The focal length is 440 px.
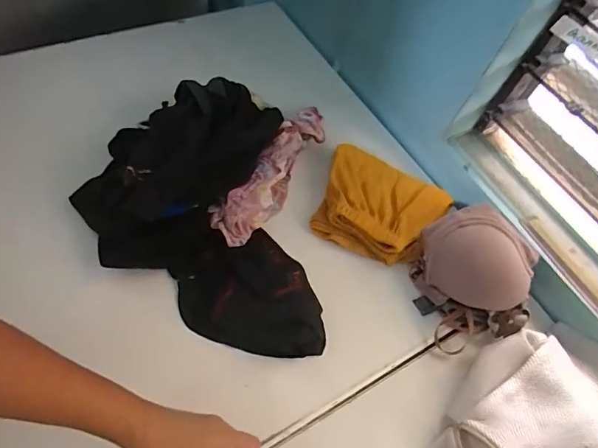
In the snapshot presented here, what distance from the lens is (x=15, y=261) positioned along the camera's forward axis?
62.6 centimetres

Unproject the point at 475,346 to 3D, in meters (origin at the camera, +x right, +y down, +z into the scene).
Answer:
(0.244, 0.170, 0.611)

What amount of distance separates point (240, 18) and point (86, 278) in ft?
2.046

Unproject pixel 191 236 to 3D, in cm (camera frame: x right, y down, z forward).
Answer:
(-14.6, 1.6, 58.6)

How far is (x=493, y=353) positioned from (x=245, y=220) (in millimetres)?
374

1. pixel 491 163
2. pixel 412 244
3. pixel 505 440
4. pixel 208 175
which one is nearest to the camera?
pixel 505 440

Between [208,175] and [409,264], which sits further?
[409,264]

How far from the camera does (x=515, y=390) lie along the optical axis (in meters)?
0.550

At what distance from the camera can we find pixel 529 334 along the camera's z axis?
607 mm

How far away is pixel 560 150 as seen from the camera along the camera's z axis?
2.300 ft

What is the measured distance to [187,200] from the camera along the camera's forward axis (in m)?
0.589

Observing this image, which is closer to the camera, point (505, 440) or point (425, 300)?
point (505, 440)

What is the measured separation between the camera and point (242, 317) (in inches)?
22.16

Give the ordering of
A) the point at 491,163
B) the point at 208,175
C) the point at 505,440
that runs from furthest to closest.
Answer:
the point at 491,163, the point at 208,175, the point at 505,440

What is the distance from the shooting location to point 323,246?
0.665 meters

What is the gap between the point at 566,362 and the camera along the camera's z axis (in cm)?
57.3

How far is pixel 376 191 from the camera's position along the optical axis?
721 millimetres

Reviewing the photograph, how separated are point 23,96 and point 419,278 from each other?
2.430ft

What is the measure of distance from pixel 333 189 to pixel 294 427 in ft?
1.143

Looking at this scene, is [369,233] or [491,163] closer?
[369,233]

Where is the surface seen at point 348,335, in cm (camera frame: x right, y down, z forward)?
(6.7, 15.3, 59.9)

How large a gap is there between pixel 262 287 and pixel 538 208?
0.440 metres

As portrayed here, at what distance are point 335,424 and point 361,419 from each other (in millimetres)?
34
